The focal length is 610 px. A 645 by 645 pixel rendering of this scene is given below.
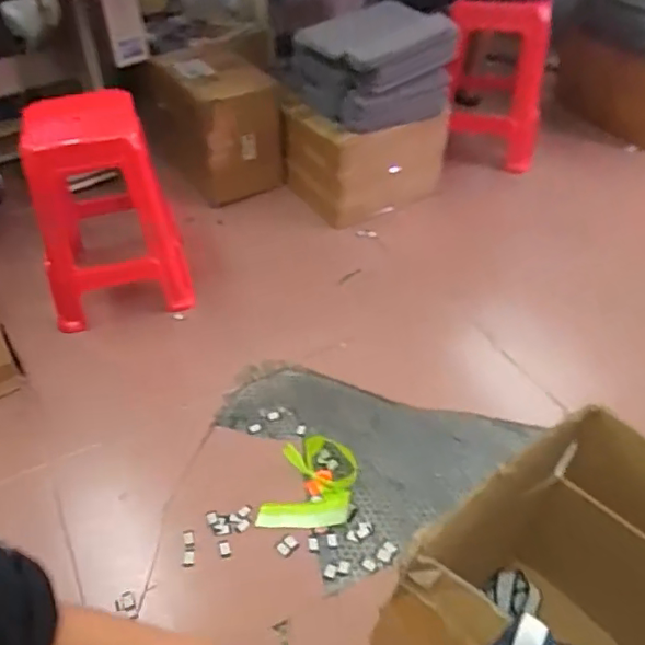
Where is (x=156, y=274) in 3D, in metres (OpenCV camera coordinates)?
(-0.471, -0.135, 1.697)

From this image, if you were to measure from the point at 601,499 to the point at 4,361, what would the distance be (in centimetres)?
129.3

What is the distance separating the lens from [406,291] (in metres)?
2.092

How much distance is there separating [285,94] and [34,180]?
93.1 cm

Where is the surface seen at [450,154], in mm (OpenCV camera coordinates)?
(457, -606, 2337)

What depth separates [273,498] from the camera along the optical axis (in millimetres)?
1339

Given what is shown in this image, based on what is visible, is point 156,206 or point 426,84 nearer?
point 156,206

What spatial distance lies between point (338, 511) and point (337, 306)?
92.3cm

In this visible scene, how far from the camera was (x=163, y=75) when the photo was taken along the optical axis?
7.066ft

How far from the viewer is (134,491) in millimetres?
1341

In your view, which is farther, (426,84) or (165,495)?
(426,84)

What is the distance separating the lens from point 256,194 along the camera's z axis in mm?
2270

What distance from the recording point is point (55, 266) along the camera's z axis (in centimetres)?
157.7

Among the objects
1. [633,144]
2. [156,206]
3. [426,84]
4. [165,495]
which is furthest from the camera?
[633,144]

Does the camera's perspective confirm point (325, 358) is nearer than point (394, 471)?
No

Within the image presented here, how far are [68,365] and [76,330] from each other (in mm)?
112

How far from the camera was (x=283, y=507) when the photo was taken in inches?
51.97

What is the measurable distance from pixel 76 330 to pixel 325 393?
741mm

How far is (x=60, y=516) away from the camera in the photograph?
50.42 inches

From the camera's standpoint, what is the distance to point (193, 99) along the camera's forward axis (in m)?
2.107

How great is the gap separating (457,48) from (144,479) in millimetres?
1558

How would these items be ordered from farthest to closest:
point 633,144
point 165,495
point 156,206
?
point 633,144 → point 156,206 → point 165,495

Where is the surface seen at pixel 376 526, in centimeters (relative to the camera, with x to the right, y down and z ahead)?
(11.0, 43.2, 129.9)
